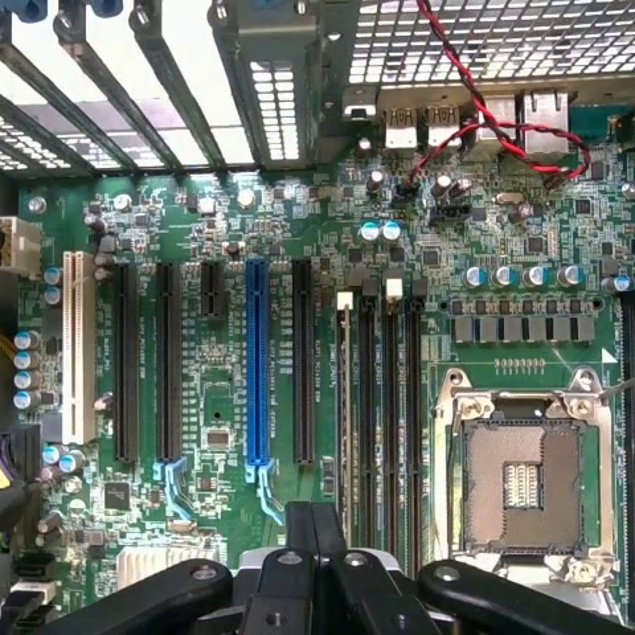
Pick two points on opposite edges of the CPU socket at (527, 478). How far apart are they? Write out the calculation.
Actual span ≈ 7.8 cm
Edge pixels: (431, 478), (613, 478)
Span in the image = 613 - 431 = 182 px
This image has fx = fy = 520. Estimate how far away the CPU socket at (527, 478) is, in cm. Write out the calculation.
Distance from the camera = focal length × actual span / span in the image = 520 × 7.8 / 182 = 22.3 cm
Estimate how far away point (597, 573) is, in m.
0.221
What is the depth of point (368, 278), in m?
0.231
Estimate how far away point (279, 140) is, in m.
0.205
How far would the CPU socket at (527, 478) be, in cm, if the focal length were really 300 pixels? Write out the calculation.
Distance from the camera = focal length × actual span / span in the image = 300 × 7.8 / 182 = 12.9 cm
